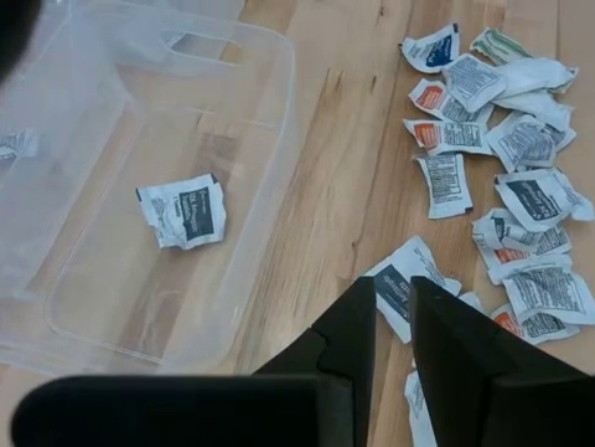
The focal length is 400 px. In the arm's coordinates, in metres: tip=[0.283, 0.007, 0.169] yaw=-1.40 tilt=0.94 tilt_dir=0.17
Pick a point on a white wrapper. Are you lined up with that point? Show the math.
White wrapper: at (430, 97)
Going straight down, the gripper lands at: (378, 399)
Error right in the image ~ 0.044 m
Error up in the image ~ 0.203 m
Image right, in the arm's axes = (cos(yaw), sin(yaw)) = (cos(-1.40), sin(-1.40)) = (0.170, -0.985)
Image up, in the arm's axes = (-sin(yaw), cos(yaw)) = (0.985, 0.170)
Move = error right * image right + error up * image up = 0.044 * (0.170, -0.985) + 0.203 * (0.985, 0.170) = (0.207, -0.009) m
New position = tip + move = (0.283, 0.007) + (0.207, -0.009) = (0.490, -0.002) m
Length of the move = sqrt(0.207**2 + (-0.009)**2) = 0.207 m
Lined up (within 0.02 m)? 0.207 >= 0.02, so no
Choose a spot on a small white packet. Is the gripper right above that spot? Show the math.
Small white packet: at (182, 205)
Going straight down, the gripper lands at: (378, 399)
Error right in the image ~ -0.127 m
Error up in the image ~ 0.113 m
Image right, in the arm's axes = (cos(yaw), sin(yaw)) = (cos(-1.40), sin(-1.40)) = (0.170, -0.985)
Image up, in the arm's axes = (-sin(yaw), cos(yaw)) = (0.985, 0.170)
Move = error right * image right + error up * image up = -0.127 * (0.170, -0.985) + 0.113 * (0.985, 0.170) = (0.090, 0.144) m
New position = tip + move = (0.283, 0.007) + (0.090, 0.144) = (0.373, 0.151) m
Length of the move = sqrt(0.090**2 + 0.144**2) = 0.170 m
Lined up (within 0.02 m)? 0.170 >= 0.02, so no
